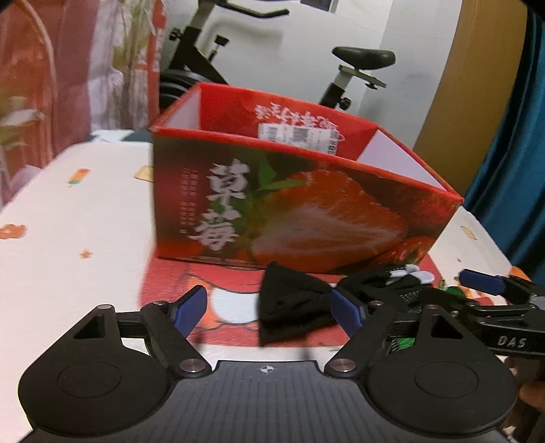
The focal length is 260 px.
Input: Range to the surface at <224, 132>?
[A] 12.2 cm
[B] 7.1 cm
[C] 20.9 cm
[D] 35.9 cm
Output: [D]
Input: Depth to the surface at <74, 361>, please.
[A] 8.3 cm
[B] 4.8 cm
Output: [B]
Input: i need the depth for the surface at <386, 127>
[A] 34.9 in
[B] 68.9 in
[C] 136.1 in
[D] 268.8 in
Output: [A]
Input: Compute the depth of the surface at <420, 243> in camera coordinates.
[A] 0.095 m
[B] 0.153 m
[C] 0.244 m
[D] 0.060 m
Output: [C]
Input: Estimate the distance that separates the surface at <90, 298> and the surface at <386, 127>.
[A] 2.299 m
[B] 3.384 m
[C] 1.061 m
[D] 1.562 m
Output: [C]
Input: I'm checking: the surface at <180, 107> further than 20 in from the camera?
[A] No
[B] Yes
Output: [A]
